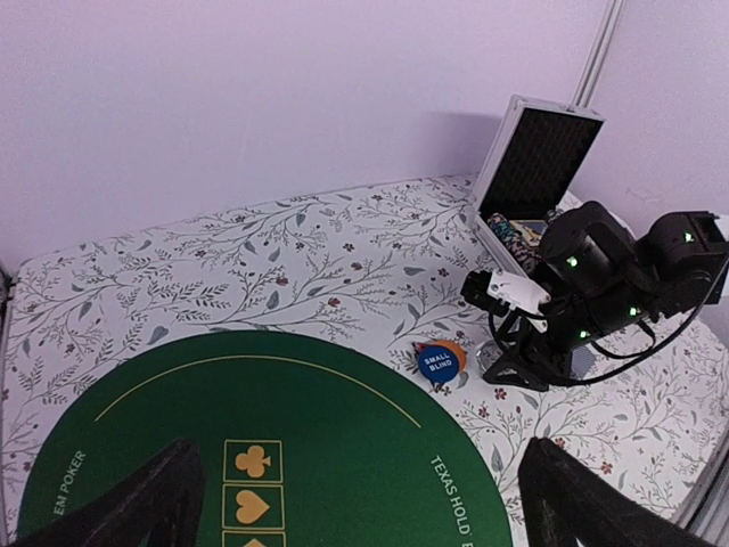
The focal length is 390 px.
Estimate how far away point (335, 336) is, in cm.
44.9
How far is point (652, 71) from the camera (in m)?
0.597
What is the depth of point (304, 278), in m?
0.507
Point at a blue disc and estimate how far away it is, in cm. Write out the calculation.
Location: (436, 359)
Opposite edges: (424, 349), (453, 378)
Size in the image = √((453 − 424)² + (378 − 349)²) = 41 px
Actual size ≈ 4.7 cm
Depth = focal length × actual size ÷ size in the image = 390 × 4.7 ÷ 41 = 44.7 cm
